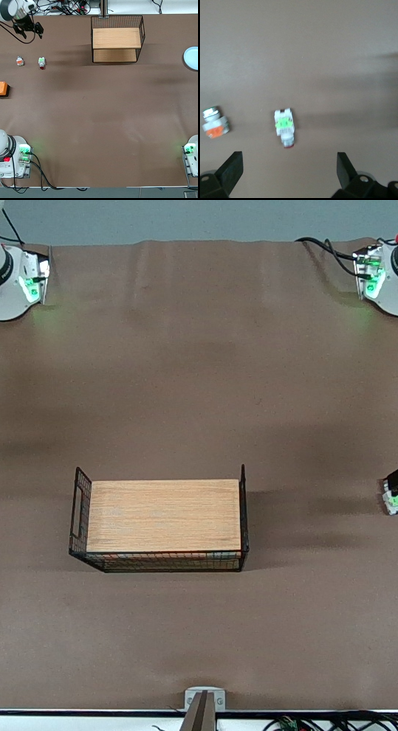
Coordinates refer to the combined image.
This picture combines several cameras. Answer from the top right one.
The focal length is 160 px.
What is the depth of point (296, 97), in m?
0.36
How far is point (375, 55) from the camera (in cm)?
34.6
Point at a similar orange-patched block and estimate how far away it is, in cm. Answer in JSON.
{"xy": [215, 123], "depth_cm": 33.1}
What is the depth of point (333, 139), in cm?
37.4
